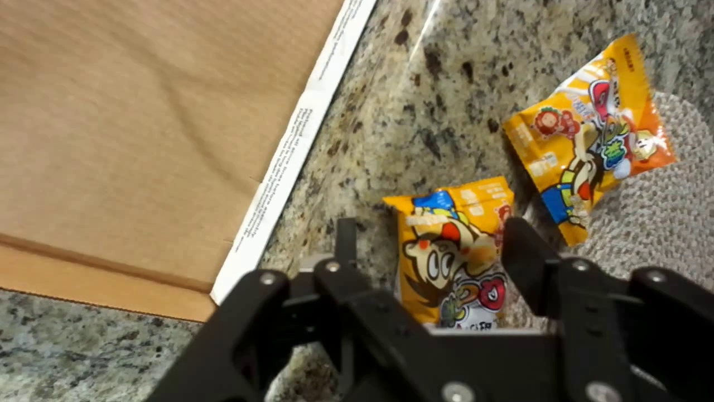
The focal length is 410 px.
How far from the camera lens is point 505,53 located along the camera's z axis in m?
0.222

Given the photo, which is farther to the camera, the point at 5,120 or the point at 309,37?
the point at 309,37

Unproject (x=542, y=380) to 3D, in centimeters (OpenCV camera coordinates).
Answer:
(3.7, 3.6, 8.3)

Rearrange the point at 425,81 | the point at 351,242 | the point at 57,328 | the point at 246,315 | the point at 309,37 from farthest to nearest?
the point at 309,37 > the point at 57,328 > the point at 425,81 > the point at 351,242 > the point at 246,315

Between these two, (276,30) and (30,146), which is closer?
(30,146)

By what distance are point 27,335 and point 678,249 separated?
50.4cm

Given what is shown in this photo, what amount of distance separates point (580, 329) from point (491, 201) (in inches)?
5.39

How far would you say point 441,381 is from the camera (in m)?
0.071

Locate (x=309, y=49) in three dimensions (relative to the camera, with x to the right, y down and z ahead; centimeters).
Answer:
(-3.4, -10.4, 28.0)

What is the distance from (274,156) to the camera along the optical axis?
0.273 m

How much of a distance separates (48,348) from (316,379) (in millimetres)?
160

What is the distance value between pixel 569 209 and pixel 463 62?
0.361 ft

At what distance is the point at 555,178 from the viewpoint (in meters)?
0.237

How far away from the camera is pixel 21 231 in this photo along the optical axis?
0.698 ft

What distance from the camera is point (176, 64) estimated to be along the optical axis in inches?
9.38

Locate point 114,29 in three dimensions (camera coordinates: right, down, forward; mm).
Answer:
(-132, -93, 220)

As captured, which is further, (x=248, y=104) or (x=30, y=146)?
(x=248, y=104)

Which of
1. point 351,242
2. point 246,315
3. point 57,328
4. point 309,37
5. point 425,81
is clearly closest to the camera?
point 246,315

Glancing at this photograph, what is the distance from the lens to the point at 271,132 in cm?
27.5

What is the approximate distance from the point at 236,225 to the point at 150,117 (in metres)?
0.084

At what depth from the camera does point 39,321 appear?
0.743 ft

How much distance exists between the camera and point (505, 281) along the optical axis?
22.5cm

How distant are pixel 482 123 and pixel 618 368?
6.51 inches
